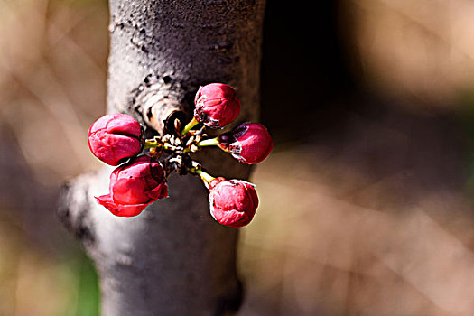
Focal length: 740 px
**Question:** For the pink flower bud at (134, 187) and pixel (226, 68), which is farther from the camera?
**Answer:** Pixel (226, 68).

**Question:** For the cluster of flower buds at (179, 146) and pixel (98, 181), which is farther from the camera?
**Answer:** Pixel (98, 181).

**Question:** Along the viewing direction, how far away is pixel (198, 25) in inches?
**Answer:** 6.7 in.

